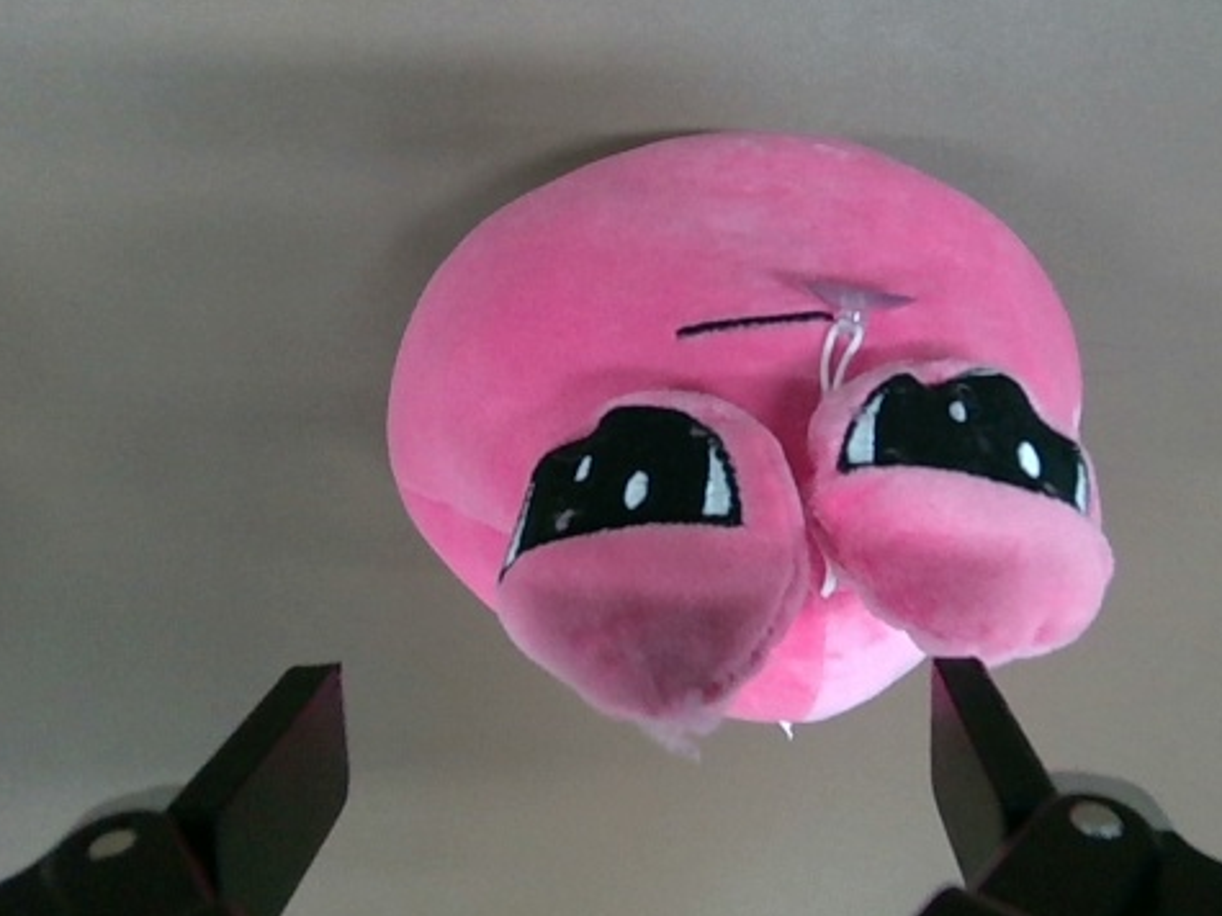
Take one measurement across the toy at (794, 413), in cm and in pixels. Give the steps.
Real size ≈ 17.2 cm
Endpoints: (418, 524), (1072, 332)
Size in the image = √((1072 − 418)² + (524 − 332)²) = 682 px
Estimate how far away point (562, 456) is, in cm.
19.1
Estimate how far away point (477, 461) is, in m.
0.23
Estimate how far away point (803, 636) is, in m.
0.21
